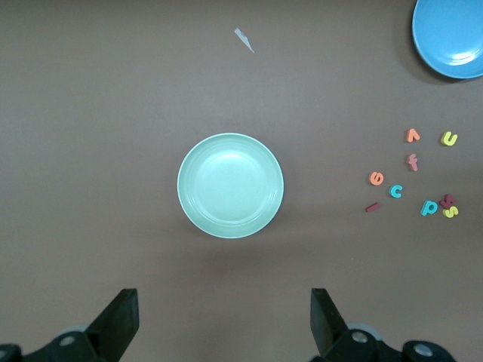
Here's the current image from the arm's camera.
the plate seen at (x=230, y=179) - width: 7.7 inches.
